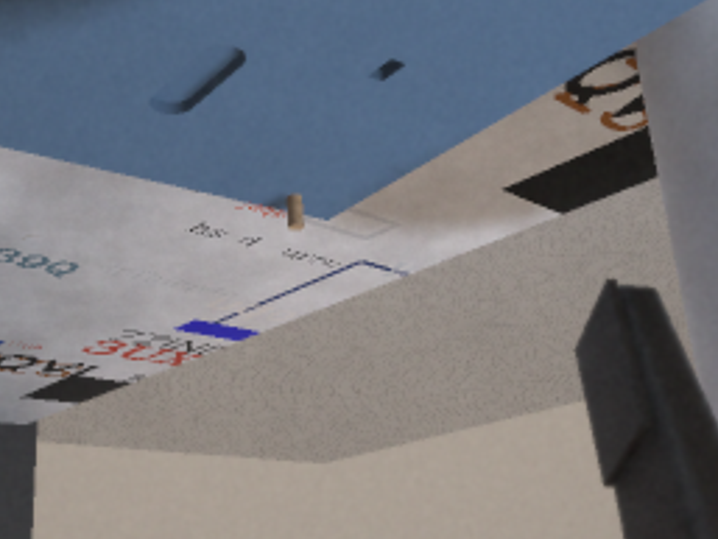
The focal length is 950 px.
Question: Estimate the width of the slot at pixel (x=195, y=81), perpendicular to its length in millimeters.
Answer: 10 mm

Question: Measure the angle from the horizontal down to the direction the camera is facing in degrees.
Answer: 20 degrees

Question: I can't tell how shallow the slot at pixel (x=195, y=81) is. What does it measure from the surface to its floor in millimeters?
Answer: 3 mm

